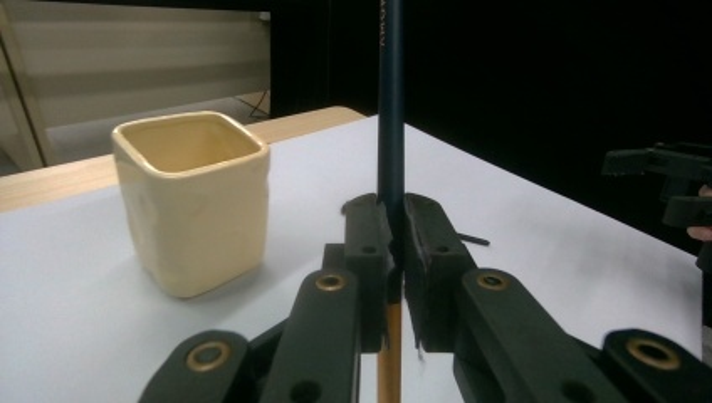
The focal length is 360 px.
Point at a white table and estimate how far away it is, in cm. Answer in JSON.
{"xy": [538, 244], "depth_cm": 41.0}
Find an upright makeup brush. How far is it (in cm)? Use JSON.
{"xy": [388, 101], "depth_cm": 9.1}
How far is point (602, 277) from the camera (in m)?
0.377
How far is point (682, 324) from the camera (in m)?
0.338
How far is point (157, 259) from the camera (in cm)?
24.2
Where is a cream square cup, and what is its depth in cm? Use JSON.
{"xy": [193, 202], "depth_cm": 21.6}
